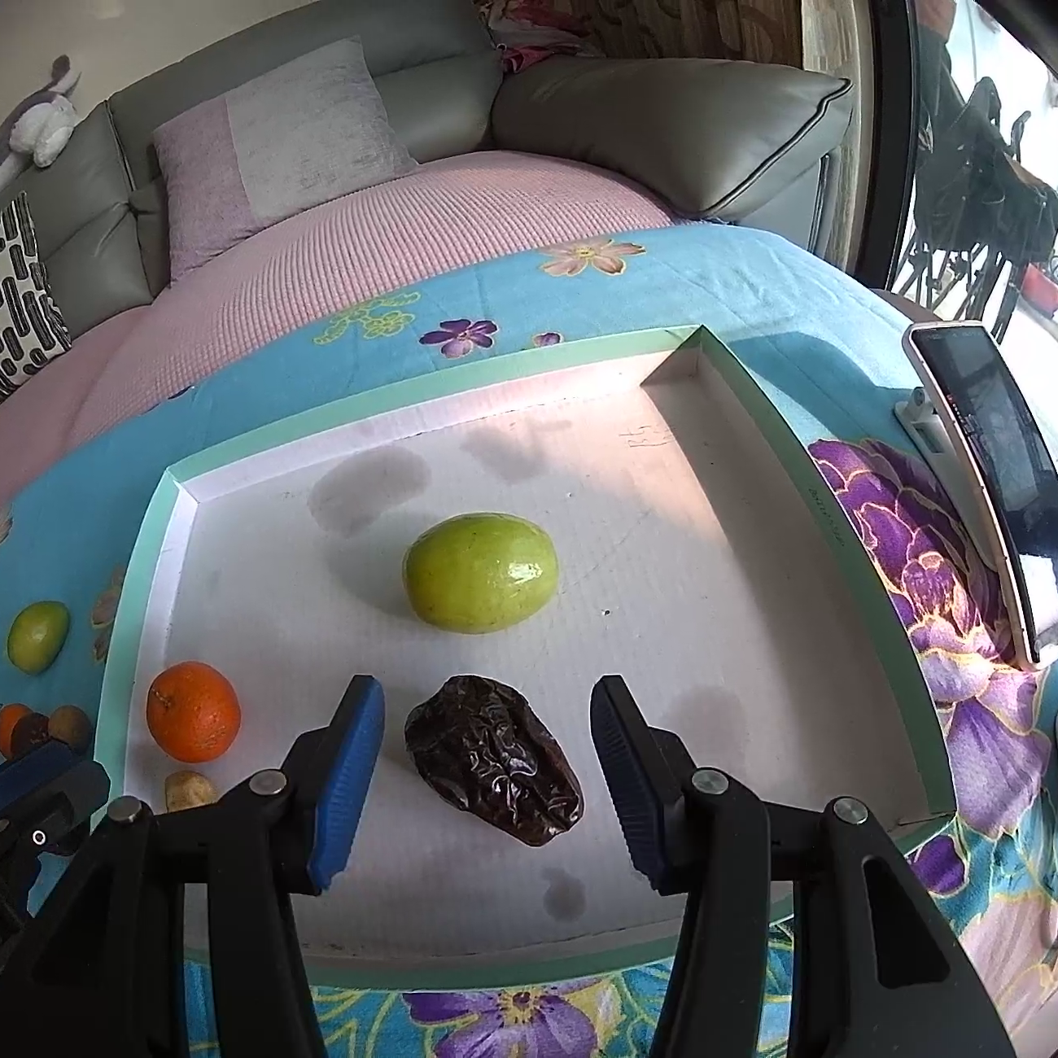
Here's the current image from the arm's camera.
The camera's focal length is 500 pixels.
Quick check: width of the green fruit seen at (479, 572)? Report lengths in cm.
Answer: about 4.9 cm
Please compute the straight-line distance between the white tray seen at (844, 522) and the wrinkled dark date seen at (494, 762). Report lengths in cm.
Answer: about 13.9 cm
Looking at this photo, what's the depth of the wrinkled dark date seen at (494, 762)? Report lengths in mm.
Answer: about 125 mm
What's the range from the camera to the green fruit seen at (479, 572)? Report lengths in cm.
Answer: about 15.0 cm
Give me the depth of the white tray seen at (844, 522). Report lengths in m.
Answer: about 0.139 m
